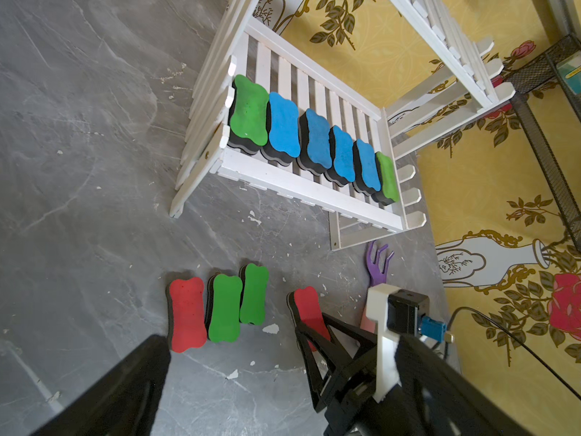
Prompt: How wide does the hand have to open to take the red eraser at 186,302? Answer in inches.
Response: about 1.4 inches

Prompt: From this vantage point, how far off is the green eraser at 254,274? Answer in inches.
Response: about 13.0 inches

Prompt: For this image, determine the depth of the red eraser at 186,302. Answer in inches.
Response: about 10.7 inches

